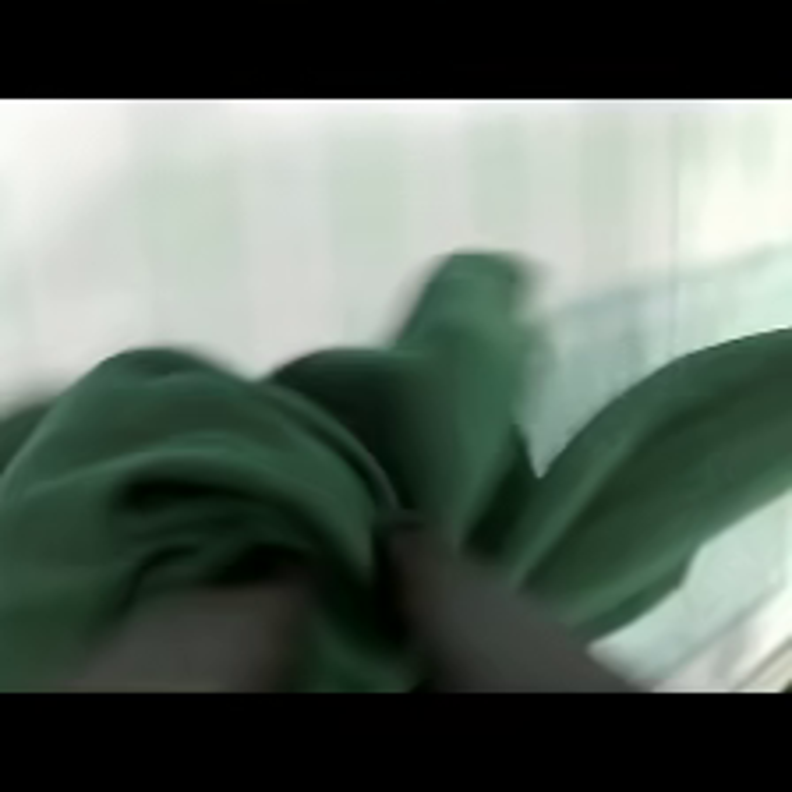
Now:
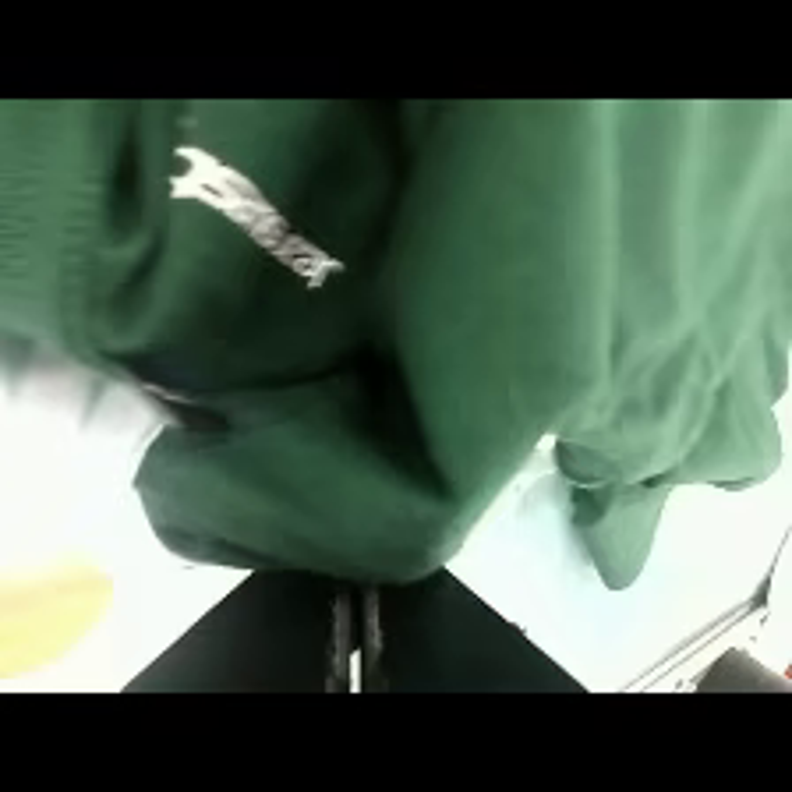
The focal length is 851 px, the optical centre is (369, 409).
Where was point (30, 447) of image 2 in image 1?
out of view
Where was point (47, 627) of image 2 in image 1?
out of view
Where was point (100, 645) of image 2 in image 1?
out of view
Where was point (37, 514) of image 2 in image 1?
out of view
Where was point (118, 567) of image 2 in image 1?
out of view
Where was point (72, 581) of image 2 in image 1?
out of view
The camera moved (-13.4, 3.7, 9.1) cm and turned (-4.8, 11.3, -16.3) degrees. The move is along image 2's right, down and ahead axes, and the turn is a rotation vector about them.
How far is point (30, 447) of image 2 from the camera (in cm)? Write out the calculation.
Same point in image 1: out of view, so can't triangulate
Estimated depth ≈ 16.2 cm
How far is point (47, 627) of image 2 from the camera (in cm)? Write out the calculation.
Same point in image 1: out of view, so can't triangulate
Estimated depth ≈ 18.3 cm
